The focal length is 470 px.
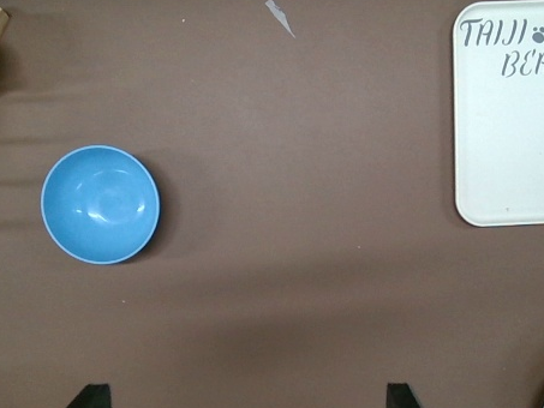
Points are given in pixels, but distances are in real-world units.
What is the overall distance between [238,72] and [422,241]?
0.303m

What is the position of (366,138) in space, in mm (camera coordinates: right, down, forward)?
(115, -79, 562)

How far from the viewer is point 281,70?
22.07 inches

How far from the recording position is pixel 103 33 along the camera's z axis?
56.4 cm

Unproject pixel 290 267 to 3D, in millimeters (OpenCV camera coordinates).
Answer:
(22, 78, 573)

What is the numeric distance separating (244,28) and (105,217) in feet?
0.928

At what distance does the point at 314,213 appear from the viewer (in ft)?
1.866

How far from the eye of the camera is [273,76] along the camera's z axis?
56.1 centimetres

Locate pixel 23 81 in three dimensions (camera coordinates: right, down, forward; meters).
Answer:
(-0.301, -0.149, 0.570)

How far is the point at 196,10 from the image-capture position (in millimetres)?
560

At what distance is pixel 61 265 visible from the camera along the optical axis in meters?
0.581

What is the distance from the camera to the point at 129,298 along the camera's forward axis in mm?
581

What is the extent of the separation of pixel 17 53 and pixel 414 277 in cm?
55.6

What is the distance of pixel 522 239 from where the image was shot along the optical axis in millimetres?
563

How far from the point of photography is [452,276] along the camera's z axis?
1.864ft

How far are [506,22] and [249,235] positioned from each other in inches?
15.69

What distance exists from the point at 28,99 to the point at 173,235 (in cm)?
24.2

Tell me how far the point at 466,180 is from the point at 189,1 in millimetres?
396
